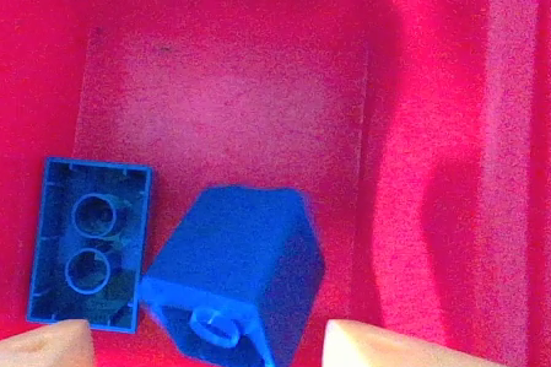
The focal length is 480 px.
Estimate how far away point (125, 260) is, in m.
0.146
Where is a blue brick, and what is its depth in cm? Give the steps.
Location: (96, 203)
Endpoints: (37, 239), (142, 250)
Span in pixels = sqrt((142 - 37)^2 + (250 - 239)^2) = 106 px
Physical span ≈ 3.1 cm
Depth = focal length * physical span / span in pixels = 480 * 3.1 / 106 = 14.0 cm
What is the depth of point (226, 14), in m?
0.169
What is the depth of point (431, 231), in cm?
10.4
